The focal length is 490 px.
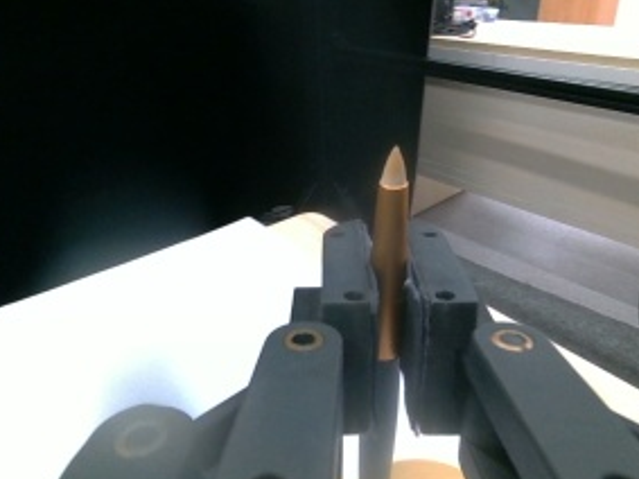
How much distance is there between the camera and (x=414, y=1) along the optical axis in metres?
1.187

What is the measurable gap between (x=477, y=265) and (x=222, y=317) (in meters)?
1.404

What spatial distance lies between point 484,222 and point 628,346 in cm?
76.2

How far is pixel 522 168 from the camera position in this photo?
149.0 centimetres

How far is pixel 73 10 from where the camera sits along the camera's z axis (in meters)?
1.104

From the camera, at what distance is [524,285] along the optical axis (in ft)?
5.272

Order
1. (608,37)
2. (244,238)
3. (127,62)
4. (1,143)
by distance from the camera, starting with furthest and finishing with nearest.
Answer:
(608,37)
(127,62)
(1,143)
(244,238)

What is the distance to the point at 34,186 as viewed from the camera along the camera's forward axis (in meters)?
1.169

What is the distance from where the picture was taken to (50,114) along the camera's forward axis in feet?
3.750

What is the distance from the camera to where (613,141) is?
49.16 inches

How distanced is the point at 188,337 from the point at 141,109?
3.212ft

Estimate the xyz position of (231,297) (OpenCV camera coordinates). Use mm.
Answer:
(-88, 58, 501)

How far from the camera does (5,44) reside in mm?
1047

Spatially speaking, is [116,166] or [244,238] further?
[116,166]

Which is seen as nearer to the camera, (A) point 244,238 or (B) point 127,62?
(A) point 244,238

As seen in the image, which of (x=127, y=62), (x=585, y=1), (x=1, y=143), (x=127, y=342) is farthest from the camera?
(x=585, y=1)

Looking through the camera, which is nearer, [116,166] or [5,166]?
[5,166]

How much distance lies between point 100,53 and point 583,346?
1.470m

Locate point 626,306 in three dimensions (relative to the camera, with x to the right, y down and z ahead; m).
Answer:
(0.937, 0.203, 1.455)

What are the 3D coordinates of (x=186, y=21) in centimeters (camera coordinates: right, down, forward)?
(-34.3, -56.4, 126.7)

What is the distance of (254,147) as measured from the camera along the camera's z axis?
151.7cm

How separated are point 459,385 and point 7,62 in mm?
1264

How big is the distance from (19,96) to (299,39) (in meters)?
0.788
